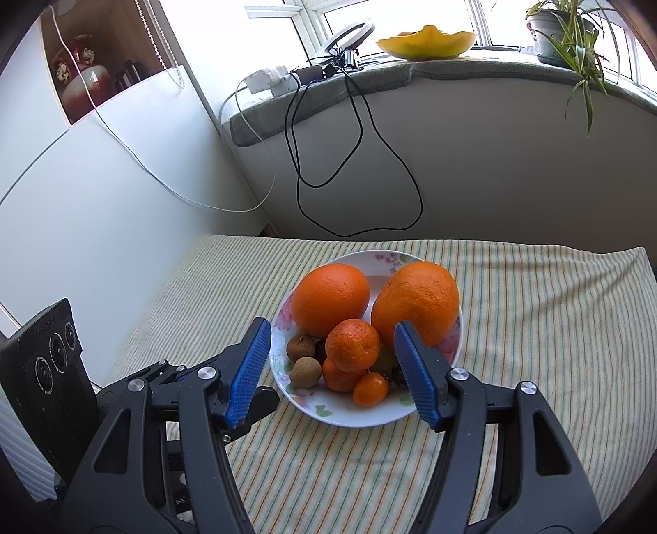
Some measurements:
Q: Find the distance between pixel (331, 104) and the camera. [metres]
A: 0.378
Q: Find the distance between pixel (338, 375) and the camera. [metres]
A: 0.180
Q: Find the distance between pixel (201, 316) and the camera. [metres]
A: 0.338
